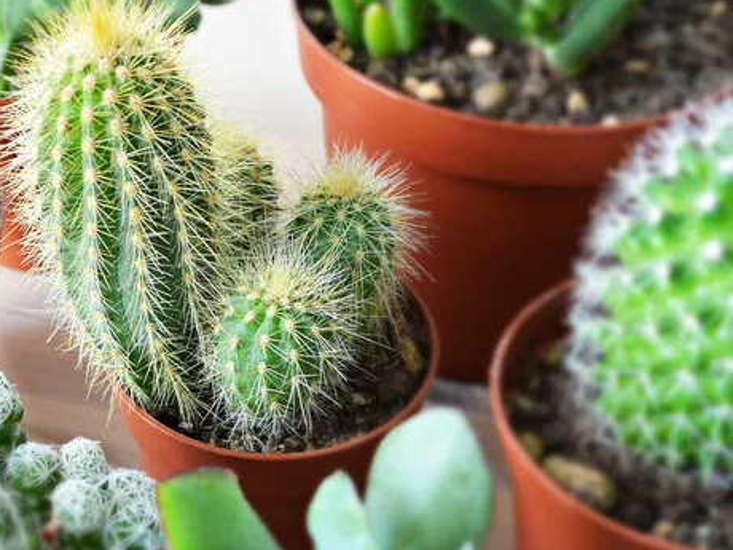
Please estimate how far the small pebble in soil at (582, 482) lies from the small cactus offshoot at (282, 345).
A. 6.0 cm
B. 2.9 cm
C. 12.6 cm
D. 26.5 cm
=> A. 6.0 cm
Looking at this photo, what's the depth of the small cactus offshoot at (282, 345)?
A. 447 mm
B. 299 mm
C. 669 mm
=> B. 299 mm
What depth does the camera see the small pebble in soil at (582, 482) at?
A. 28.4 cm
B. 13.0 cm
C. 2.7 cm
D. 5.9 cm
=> A. 28.4 cm
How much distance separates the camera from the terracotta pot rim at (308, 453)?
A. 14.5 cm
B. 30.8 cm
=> B. 30.8 cm
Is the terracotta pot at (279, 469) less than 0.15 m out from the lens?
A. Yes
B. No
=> B. No
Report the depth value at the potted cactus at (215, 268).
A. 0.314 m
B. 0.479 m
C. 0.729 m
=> A. 0.314 m
